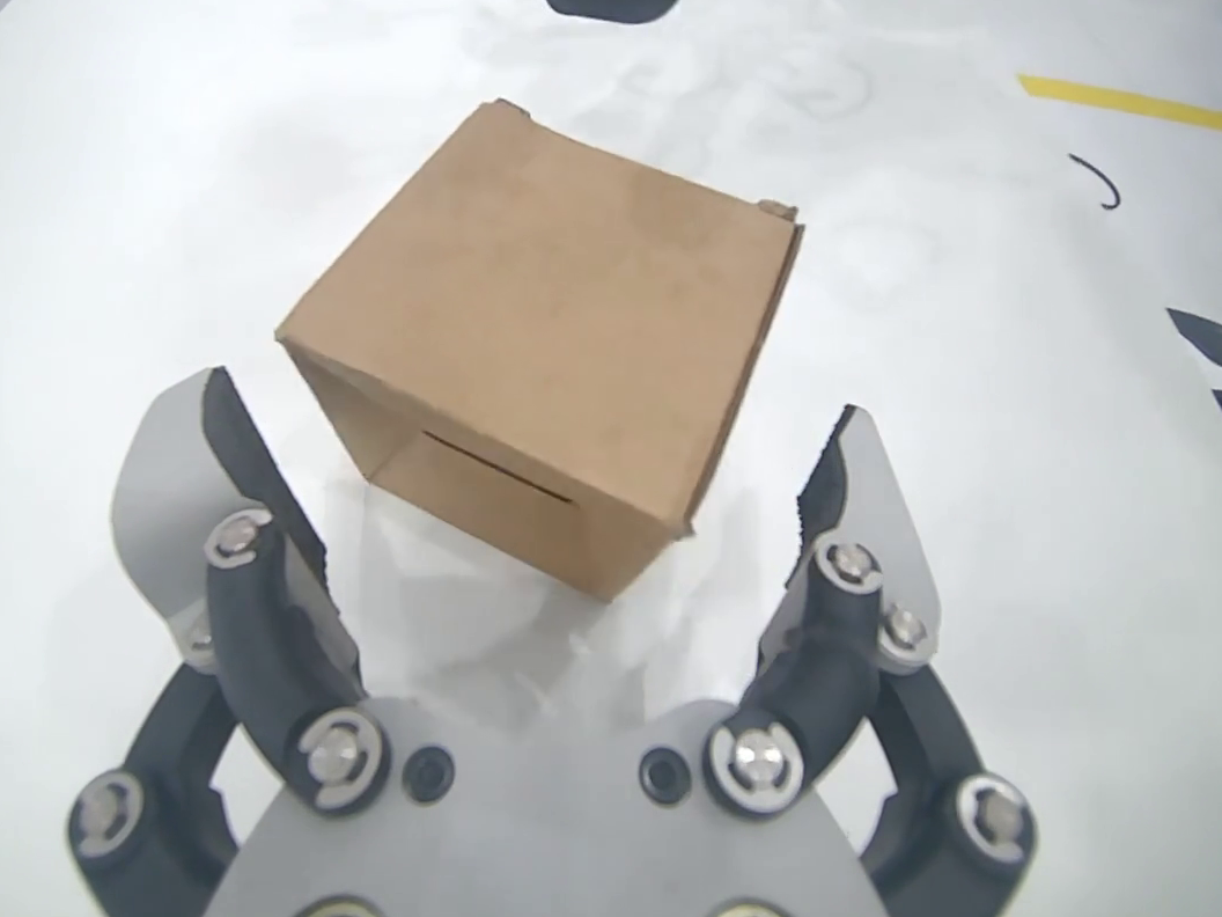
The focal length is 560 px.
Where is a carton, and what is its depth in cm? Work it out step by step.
Position in the image: (552, 364)
Edges: (339, 256), (733, 422)
Size in pixels = √((733 - 339)² + (422 - 256)²) = 428 px
True size ≈ 7.9 cm
Distance = focal length × true size / size in pixels = 560 × 7.9 / 428 = 10.3 cm
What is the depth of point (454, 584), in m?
0.153
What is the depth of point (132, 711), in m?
0.130
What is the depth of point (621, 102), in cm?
26.9
